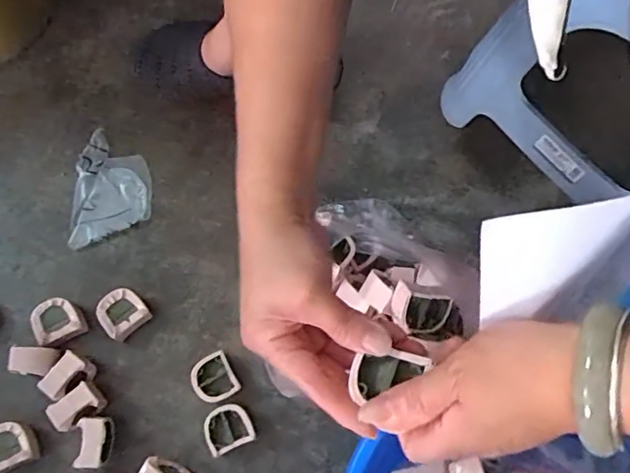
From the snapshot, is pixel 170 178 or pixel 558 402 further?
pixel 170 178

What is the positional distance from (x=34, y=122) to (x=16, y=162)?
5.3 centimetres

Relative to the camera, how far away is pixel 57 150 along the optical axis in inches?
25.69

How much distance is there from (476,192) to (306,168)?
353 millimetres

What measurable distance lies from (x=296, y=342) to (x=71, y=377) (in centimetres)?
32.6

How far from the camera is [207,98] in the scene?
64.6 centimetres

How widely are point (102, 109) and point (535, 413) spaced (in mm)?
591

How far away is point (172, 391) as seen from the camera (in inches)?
22.20

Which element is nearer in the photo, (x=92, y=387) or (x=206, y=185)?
(x=92, y=387)

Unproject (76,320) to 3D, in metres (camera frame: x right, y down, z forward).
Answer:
(-0.250, 0.088, 0.561)

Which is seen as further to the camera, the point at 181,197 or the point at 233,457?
the point at 181,197

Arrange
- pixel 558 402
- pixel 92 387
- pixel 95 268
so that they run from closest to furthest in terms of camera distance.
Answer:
pixel 558 402 → pixel 92 387 → pixel 95 268

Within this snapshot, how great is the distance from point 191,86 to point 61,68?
0.562ft

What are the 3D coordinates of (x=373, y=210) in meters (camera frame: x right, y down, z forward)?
(0.064, -0.028, 0.602)

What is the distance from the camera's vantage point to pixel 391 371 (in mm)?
322

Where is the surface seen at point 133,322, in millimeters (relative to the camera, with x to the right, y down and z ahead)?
(-192, 91, 568)

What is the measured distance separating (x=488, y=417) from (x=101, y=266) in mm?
472

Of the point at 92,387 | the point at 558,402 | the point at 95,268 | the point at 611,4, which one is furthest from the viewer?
the point at 95,268

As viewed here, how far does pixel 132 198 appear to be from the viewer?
24.62 inches

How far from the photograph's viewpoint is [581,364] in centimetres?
24.3

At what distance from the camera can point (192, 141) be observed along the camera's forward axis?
2.134 ft

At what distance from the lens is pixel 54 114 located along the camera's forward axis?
65.2 cm

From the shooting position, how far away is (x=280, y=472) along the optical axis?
55.0cm
